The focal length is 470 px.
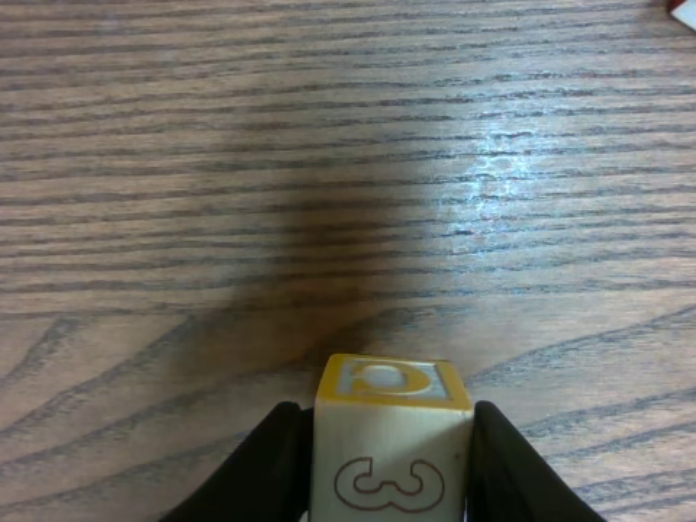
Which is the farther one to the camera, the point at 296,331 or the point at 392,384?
the point at 296,331

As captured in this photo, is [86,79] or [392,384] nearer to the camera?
[392,384]

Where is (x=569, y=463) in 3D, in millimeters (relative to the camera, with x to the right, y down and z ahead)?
(54, 50, 112)

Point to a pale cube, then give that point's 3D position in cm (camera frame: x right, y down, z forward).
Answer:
(387, 467), at (0.7, 3.6, 8.1)

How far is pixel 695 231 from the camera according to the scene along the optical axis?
105 millimetres

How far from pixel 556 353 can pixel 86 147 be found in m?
0.12

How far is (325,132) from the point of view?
111mm

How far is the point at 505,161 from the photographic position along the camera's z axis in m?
0.11

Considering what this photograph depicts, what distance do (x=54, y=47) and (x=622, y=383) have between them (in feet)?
0.52

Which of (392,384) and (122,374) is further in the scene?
(122,374)

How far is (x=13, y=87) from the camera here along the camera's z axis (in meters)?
0.12

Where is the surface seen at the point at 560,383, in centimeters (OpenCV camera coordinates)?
(5.1, 3.0, 11.1)

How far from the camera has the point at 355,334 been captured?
0.11 m

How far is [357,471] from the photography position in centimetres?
8.1

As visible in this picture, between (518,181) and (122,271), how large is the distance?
0.10 metres

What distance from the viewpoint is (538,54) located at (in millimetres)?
105

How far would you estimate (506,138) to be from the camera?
0.352 feet

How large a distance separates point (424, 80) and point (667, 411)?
0.10 metres
